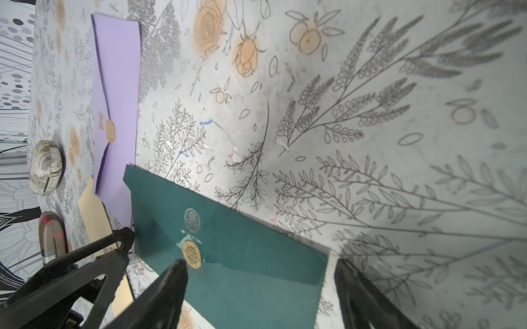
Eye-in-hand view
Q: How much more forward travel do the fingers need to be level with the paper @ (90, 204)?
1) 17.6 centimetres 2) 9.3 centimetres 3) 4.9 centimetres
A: 1)
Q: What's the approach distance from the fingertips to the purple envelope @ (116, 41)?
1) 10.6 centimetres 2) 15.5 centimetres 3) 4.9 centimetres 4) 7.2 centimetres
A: 2)
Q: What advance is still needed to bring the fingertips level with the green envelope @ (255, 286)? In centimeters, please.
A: 1.7 centimetres
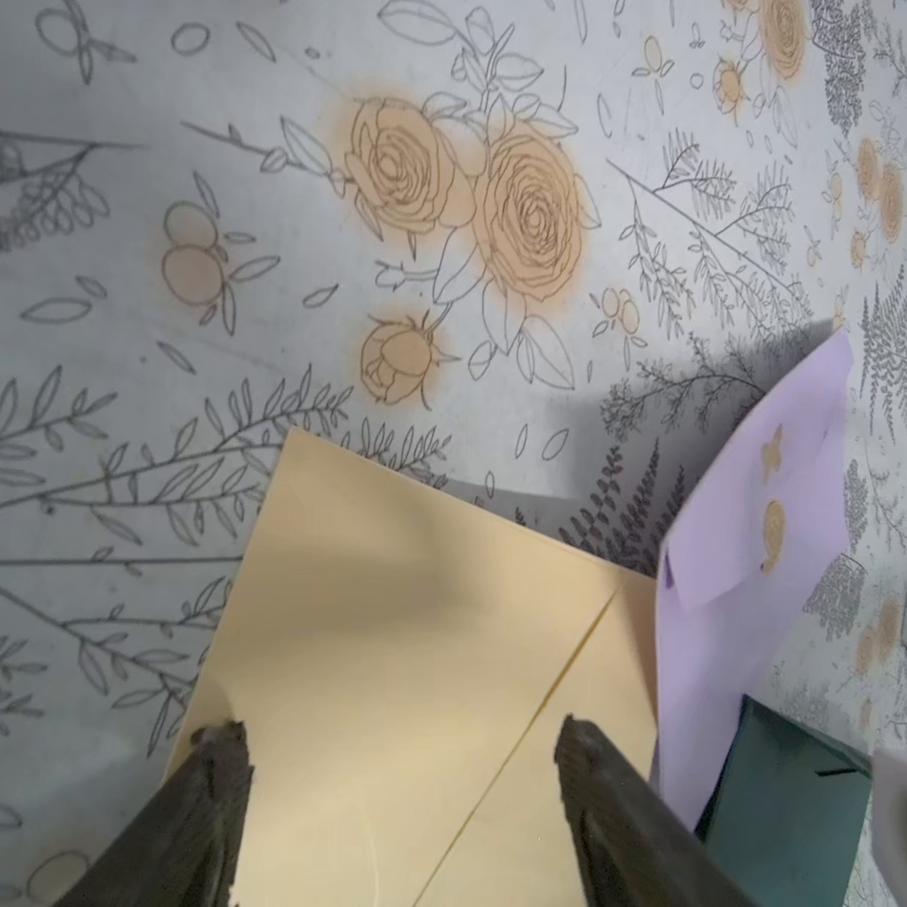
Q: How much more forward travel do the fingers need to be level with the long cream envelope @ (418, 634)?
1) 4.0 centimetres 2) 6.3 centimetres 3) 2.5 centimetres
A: 3)
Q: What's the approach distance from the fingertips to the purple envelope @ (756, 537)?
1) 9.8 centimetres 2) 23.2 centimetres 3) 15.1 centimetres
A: 1)
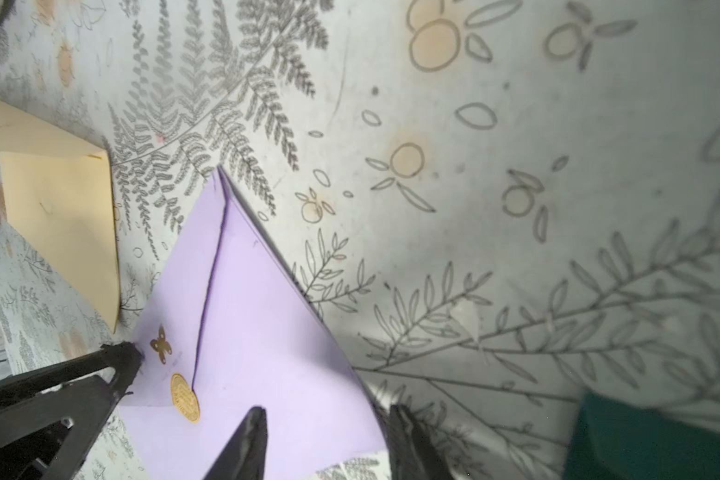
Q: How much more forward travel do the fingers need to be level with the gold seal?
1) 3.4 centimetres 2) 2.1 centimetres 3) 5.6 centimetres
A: 3)
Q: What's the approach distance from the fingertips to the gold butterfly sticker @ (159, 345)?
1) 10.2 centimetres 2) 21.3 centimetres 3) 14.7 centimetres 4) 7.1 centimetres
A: 4)
